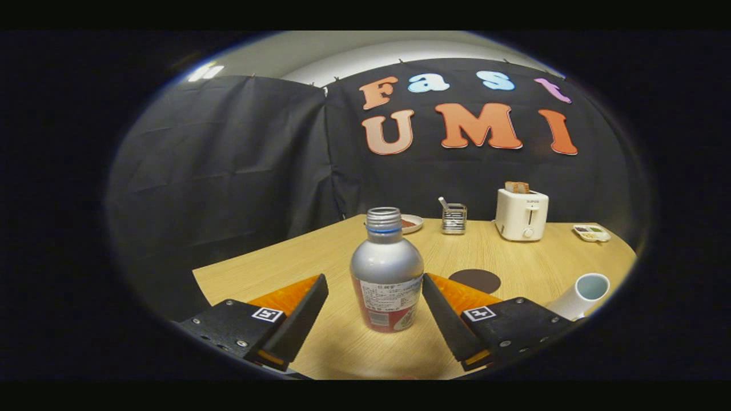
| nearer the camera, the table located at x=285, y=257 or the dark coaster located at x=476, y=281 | dark coaster |
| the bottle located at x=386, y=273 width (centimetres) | 6.8 |
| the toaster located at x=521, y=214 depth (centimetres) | 38.7 |
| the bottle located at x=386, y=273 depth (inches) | 5.9 |
